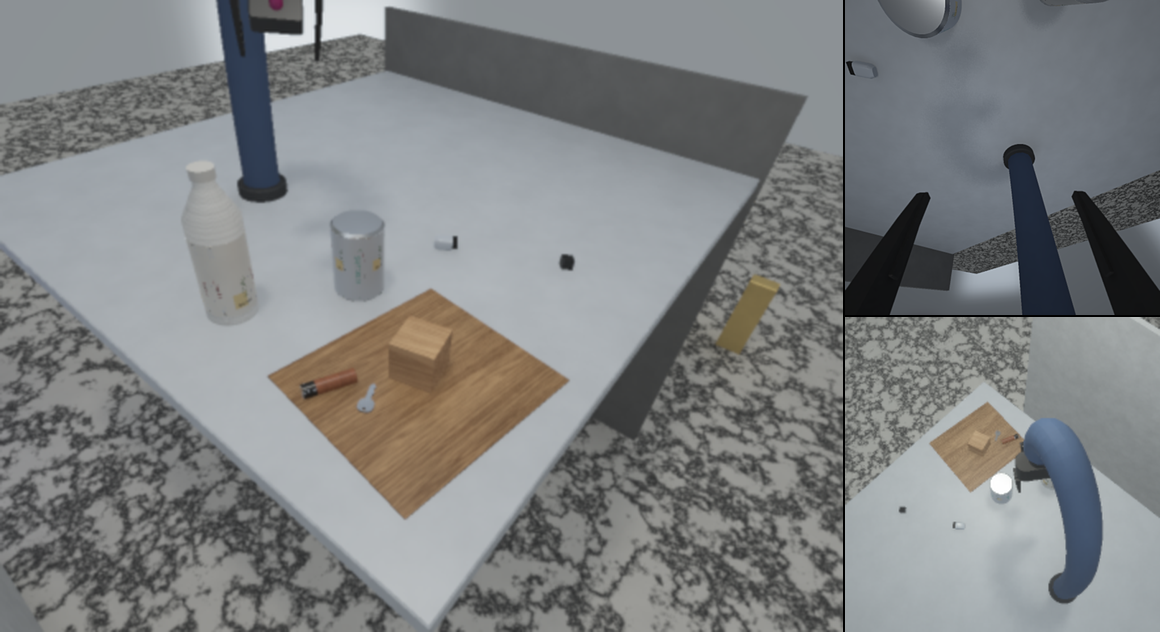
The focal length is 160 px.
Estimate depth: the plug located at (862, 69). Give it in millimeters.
It's about 277 mm away.
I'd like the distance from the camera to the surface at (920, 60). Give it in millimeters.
The surface at (920, 60) sits about 291 mm away.
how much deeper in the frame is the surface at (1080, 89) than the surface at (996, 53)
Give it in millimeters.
It's 55 mm deeper.
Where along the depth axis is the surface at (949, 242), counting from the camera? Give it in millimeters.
That's 871 mm.
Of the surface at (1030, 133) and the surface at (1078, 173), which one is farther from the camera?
The surface at (1078, 173) is the more distant one.
